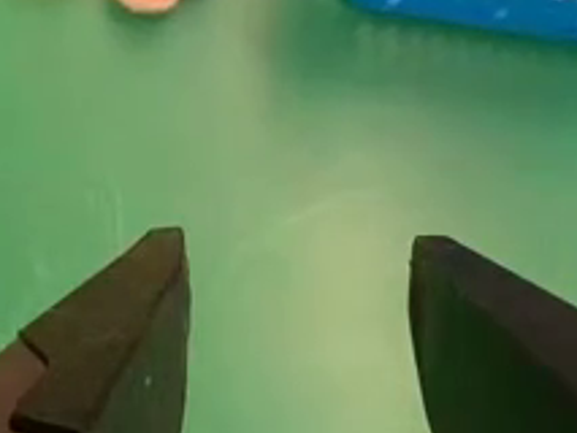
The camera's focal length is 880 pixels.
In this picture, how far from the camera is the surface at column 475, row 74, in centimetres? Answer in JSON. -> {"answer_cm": 24.7}
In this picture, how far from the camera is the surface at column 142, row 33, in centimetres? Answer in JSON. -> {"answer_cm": 23.0}
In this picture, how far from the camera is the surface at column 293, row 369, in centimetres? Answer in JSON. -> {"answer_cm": 21.5}
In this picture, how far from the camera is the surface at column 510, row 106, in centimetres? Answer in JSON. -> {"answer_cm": 24.7}
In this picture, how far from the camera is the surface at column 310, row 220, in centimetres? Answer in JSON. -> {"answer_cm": 22.6}
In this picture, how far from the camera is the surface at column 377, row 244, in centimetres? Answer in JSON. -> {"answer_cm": 22.8}
